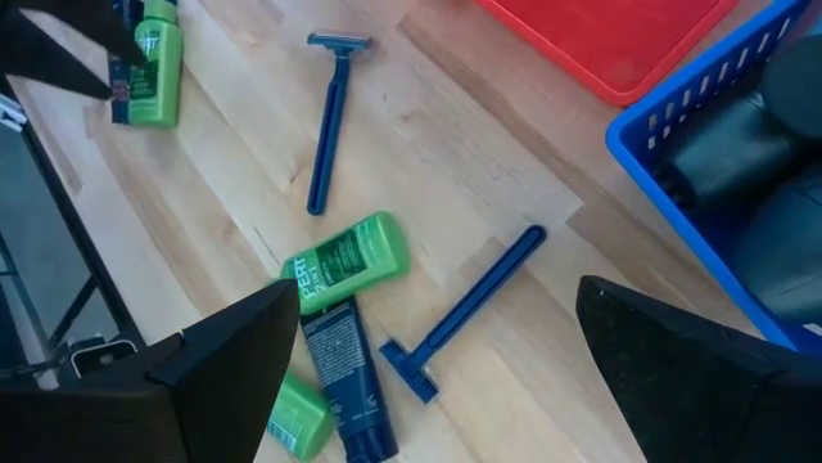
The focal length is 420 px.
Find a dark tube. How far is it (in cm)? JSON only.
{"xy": [347, 385], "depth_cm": 23.9}
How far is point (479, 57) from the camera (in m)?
0.235
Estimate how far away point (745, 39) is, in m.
0.137
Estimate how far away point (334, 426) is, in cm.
25.9
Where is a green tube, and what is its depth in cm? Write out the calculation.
Position in the image: (343, 261)
Opposite edges: (332, 237), (360, 289)
Size in the image = √((360 - 332)² + (289 - 237)²) = 59 px
Physical size ≈ 3.4 cm
Depth = focal length × physical size / size in the image = 420 × 3.4 / 59 = 24.2 cm
